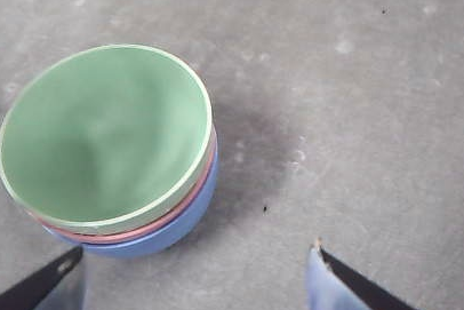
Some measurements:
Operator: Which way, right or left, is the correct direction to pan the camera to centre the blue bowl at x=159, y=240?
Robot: left
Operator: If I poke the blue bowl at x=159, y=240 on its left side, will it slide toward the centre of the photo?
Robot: yes
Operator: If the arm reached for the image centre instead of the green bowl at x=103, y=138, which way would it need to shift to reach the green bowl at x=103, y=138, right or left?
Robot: left
